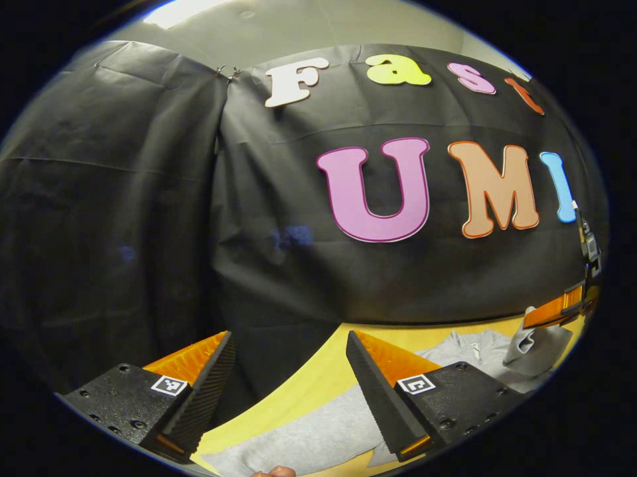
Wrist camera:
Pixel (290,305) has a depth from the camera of 0.662 meters.
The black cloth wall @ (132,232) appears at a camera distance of 0.353 meters.
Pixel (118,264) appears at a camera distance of 0.309 meters.
